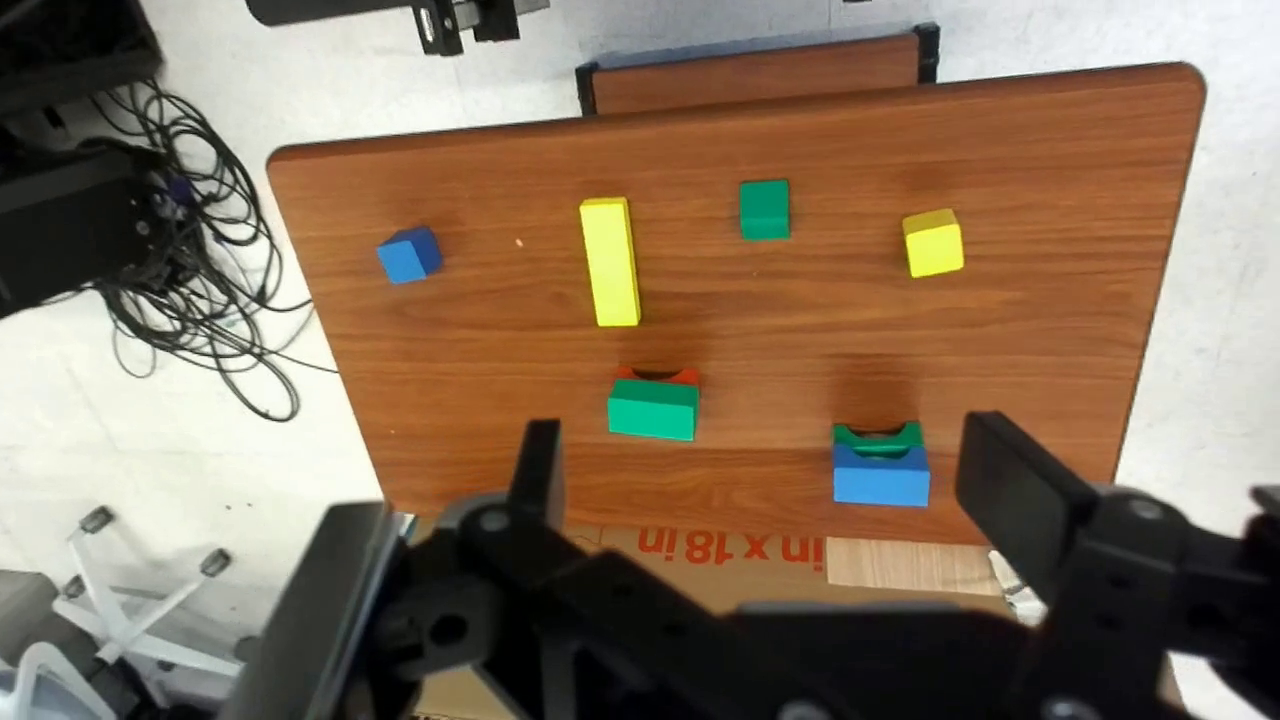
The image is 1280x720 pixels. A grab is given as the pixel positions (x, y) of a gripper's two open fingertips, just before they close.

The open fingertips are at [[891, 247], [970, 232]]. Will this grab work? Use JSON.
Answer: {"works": true}

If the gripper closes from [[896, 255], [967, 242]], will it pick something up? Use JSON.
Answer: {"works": true}

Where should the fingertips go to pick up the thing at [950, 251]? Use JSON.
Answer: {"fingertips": [[887, 244], [973, 228]]}

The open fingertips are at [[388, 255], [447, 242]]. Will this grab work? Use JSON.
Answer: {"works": true}

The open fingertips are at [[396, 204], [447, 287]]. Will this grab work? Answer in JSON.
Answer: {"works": true}

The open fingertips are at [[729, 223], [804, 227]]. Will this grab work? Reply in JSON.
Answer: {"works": true}

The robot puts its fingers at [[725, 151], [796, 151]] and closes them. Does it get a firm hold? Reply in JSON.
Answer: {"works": false, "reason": "misses"}

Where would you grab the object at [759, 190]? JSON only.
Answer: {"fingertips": [[727, 213], [805, 209]]}

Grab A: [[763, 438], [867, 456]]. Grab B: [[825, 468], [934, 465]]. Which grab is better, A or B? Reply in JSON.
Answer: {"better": "B", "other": "finger_hits_object"}

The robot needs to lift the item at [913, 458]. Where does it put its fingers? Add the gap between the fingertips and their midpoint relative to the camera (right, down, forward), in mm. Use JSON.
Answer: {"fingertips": [[824, 451], [932, 461]], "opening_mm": 73, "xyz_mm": [165, 65, 513]}

